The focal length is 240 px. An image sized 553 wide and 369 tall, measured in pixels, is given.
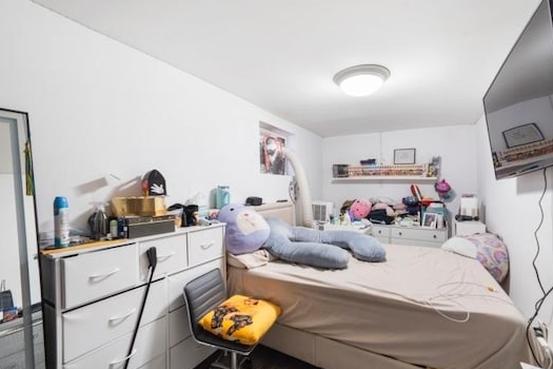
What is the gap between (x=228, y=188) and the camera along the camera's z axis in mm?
2382

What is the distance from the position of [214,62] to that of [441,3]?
1.53 metres

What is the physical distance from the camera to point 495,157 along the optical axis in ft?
5.79

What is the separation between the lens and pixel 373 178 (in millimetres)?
4252

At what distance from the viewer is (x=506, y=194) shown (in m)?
2.20

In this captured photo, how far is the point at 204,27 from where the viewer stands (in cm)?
154

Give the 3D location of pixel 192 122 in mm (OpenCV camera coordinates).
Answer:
(-734, -539, 2174)

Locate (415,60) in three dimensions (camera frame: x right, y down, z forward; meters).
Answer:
(1.09, -0.96, 1.85)

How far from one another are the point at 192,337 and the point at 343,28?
2.26 m

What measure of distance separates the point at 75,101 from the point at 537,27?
7.67 ft

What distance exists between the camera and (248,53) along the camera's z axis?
70.9 inches

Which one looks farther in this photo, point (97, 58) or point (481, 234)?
point (481, 234)

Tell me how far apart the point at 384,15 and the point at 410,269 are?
1.79m

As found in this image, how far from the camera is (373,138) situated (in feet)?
14.4

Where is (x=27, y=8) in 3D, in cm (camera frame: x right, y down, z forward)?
(-128, -91, 134)

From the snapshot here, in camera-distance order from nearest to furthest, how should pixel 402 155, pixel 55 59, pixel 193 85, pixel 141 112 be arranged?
pixel 55 59
pixel 141 112
pixel 193 85
pixel 402 155

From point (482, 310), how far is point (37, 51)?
271 cm

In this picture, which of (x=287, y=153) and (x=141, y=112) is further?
(x=287, y=153)

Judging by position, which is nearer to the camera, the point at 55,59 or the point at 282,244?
the point at 55,59

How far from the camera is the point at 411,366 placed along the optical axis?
1291 millimetres

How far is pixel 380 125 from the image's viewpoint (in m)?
3.91

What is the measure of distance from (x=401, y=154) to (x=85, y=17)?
4.29m

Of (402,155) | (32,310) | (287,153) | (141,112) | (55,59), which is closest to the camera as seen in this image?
(32,310)
